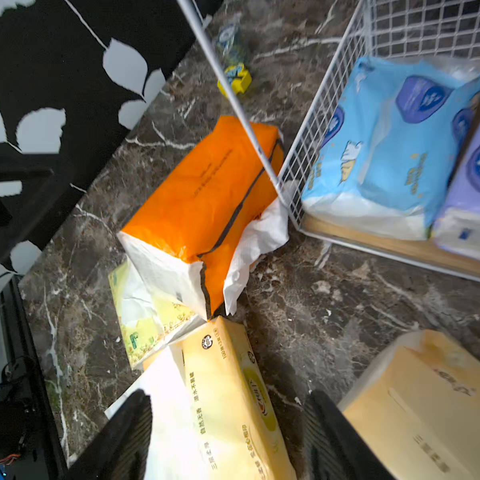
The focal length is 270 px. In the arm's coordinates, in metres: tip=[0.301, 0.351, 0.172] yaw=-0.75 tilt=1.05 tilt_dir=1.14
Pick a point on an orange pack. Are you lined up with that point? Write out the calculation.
Orange pack: pixel (188, 224)
Going straight down, the gripper lands at: (318, 406)
Gap right in the image ≈ -0.062 m
Gap up in the image ≈ 0.118 m
Image right, in the arm's axes = (cos(yaw), sin(yaw)) = (cos(-0.75), sin(-0.75)) = (0.732, -0.682)
Image up, in the arm's axes = (-sin(yaw), cos(yaw)) = (0.682, 0.732)
Move = gap right × image right + gap up × image up = -0.062 × (0.732, -0.682) + 0.118 × (0.682, 0.732) = (0.035, 0.129) m
Target = tip + move = (0.301, 0.351) + (0.035, 0.129) = (0.336, 0.480) m
Distance to move = √(0.035² + 0.129²) = 0.134 m
Lined up (within 0.02 m)? 0.134 ≥ 0.02, so no
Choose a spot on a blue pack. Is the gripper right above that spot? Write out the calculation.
Blue pack: pixel (399, 125)
Going straight down, the gripper lands at: (318, 406)
Gap right in the image ≈ 0.103 m
Gap up in the image ≈ 0.178 m
Image right, in the arm's axes = (cos(yaw), sin(yaw)) = (cos(-0.75), sin(-0.75)) = (0.732, -0.682)
Image up, in the arm's axes = (-sin(yaw), cos(yaw)) = (0.682, 0.732)
Move = gap right × image right + gap up × image up = 0.103 × (0.732, -0.682) + 0.178 × (0.682, 0.732) = (0.197, 0.060) m
Target = tip + move = (0.301, 0.351) + (0.197, 0.060) = (0.498, 0.411) m
Distance to move = √(0.197² + 0.060²) = 0.206 m
Lined up (within 0.02 m)? 0.206 ≥ 0.02, so no
